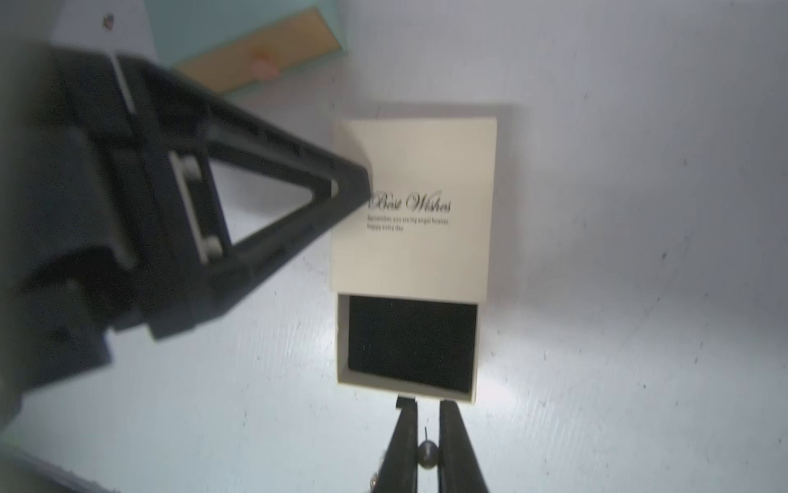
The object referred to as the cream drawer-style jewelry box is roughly 13.1 cm long.
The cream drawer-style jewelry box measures 7.6 cm across.
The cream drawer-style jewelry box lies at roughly 13.0 cm from the camera.
